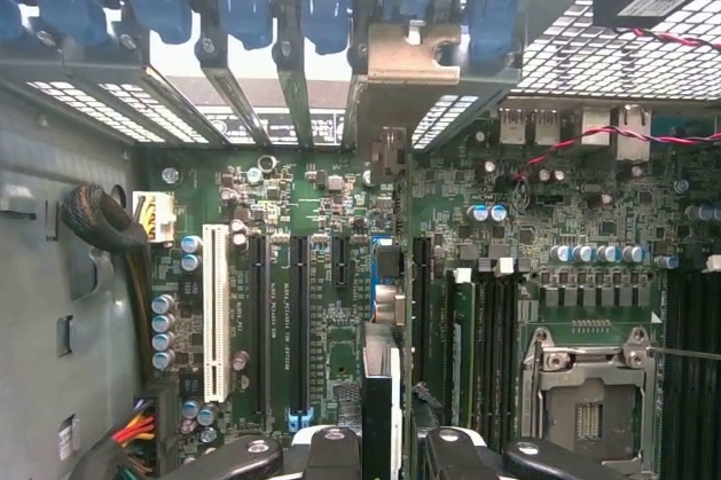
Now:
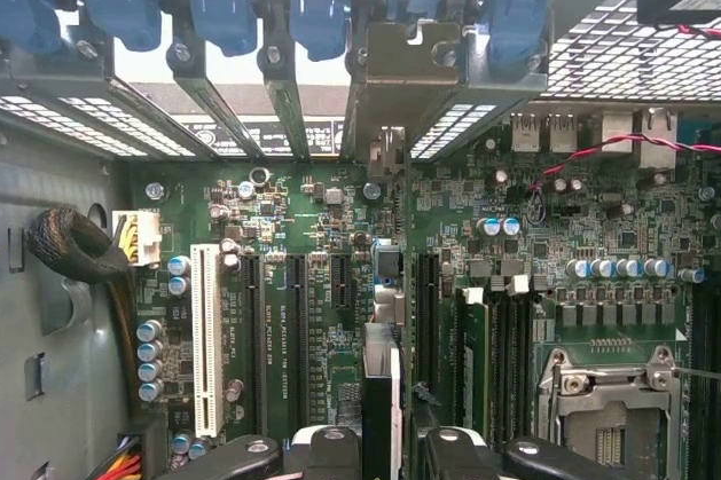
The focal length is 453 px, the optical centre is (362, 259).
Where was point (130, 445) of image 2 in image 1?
[145, 406]
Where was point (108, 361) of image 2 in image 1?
[125, 329]
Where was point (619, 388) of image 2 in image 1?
[598, 366]
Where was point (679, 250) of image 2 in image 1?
[655, 238]
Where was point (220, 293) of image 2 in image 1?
[229, 271]
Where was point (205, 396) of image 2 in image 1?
[214, 365]
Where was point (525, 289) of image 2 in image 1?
[510, 270]
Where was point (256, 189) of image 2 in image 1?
[263, 175]
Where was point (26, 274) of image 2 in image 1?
[59, 243]
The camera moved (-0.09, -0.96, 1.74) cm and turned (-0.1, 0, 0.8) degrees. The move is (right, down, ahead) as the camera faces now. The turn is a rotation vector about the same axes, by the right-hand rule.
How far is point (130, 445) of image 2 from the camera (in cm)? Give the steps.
In image 1: (145, 406)
Lens distortion: small
With the camera's turn undone = (145, 406) rotated by (0.1, 0, -0.8) degrees = (147, 408)
Shift in y = 408 - 445 = -37 px
Pixels from centre = 408 - 259 = 149 px
Depth = (focal length * move down - pixels from centre * move ahead) / shift = (453 * (-0.96) - 149 * 1.74) / (-37) = (-434.88 - 259.26) / (-37) = -694.14 / (-37) = 18.8 cm
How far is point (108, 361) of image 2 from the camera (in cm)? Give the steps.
In image 1: (125, 329)
Lens distortion: small
With the camera's turn undone = (125, 329) rotated by (0.1, 0, -0.8) degrees = (126, 331)
Shift in y = 331 - 361 = -30 px
Pixels from centre = 331 - 259 = 72 px
Depth = (focal length * move down - pixels from centre * move ahead) / shift = (453 * (-0.96) - 72 * 1.74) / (-30) = (-434.88 - 125.28) / (-30) = -560.16 / (-30) = 18.7 cm
